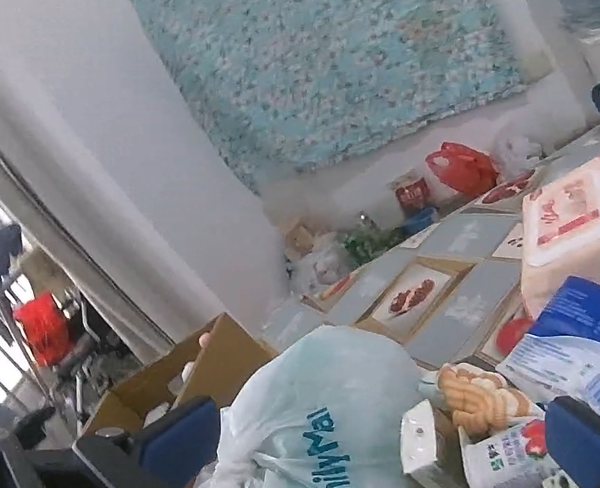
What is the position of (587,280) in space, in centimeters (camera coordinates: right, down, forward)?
(19.3, 2.2, 31.2)

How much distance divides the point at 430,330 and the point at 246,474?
25.9cm

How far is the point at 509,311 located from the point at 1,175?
7.664 ft

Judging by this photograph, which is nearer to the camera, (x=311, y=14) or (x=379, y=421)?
(x=379, y=421)

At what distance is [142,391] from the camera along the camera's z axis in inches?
28.29

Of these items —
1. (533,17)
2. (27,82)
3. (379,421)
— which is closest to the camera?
(379,421)

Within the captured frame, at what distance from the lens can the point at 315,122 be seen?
1997mm

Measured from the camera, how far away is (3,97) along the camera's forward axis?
2.042 meters

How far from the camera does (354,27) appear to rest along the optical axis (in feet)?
5.771

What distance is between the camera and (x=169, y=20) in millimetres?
1966

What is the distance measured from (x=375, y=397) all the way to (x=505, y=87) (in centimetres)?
163.6

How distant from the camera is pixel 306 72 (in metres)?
1.906

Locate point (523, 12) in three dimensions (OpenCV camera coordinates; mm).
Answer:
(730, -817, 1536)

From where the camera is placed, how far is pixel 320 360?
39.3 cm

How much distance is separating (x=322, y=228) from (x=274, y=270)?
0.297 meters

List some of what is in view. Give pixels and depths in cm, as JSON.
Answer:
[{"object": "pale plastic bag", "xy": [323, 413], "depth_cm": 34.7}, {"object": "cardboard box", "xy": [205, 357], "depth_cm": 55.9}, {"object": "tiled floor", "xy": [442, 280], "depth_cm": 58.7}, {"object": "pink wipes pack", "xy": [581, 239], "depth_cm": 35.1}]

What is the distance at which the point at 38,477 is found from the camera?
0.074m

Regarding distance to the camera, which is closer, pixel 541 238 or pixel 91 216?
pixel 541 238
